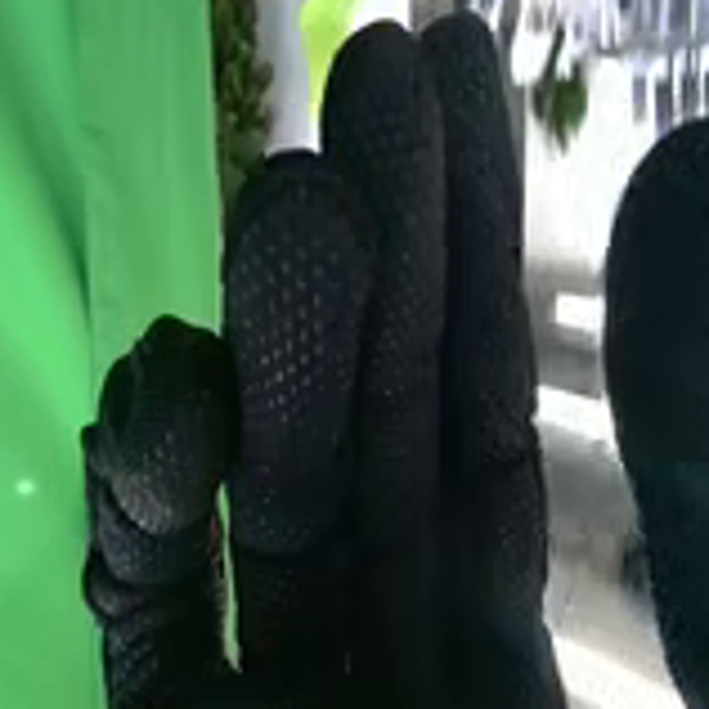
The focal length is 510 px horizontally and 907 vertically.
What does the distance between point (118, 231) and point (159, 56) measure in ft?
0.858

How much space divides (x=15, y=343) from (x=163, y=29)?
0.535 metres

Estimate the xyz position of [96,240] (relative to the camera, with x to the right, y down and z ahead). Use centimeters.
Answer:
(-59.6, -14.8, 115.7)

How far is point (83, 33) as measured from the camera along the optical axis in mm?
1105

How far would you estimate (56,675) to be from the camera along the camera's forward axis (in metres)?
1.197

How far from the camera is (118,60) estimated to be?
3.819ft

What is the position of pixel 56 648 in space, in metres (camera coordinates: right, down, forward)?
(-0.725, 0.402, 1.191)

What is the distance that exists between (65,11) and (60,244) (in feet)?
0.924

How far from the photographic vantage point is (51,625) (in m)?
1.179

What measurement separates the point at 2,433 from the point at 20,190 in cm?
29.6

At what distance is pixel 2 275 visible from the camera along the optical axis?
1.040m

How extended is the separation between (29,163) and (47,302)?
17.0 cm

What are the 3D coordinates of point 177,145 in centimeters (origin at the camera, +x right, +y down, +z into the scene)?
(-45.2, -29.8, 128.7)

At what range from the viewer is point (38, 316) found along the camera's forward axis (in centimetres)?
109.7

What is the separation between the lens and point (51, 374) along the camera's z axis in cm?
112.7

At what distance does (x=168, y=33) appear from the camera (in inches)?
49.15

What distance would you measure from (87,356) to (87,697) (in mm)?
504

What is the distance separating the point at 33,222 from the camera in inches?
42.31
